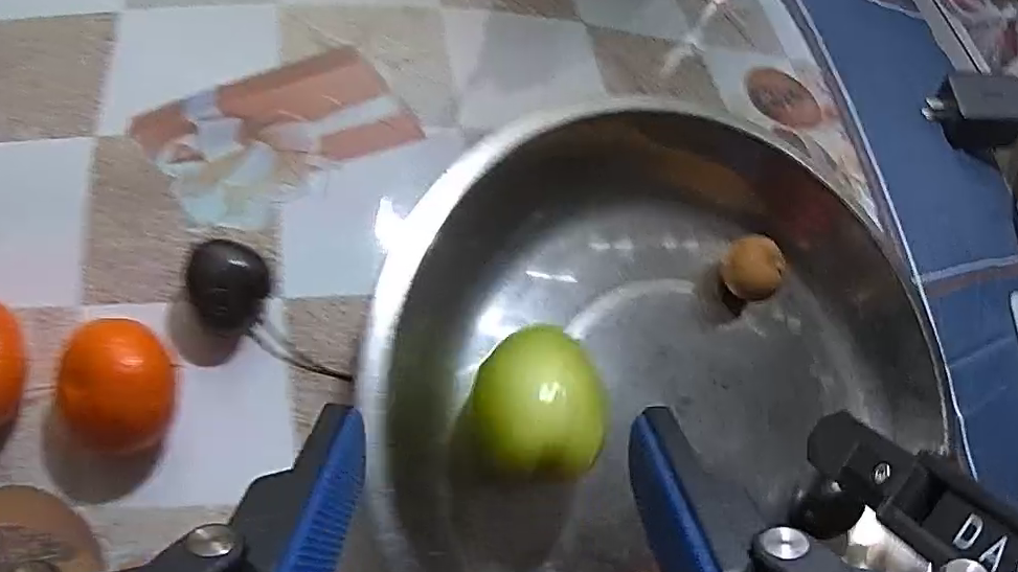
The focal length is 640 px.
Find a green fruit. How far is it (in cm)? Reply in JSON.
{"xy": [534, 416], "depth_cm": 15.3}
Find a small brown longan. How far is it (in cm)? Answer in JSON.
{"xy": [754, 265], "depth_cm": 22.3}
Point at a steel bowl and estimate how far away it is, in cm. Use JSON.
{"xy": [597, 223], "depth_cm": 23.1}
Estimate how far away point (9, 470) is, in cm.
14.0
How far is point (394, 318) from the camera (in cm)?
16.3
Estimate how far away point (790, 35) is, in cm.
33.1
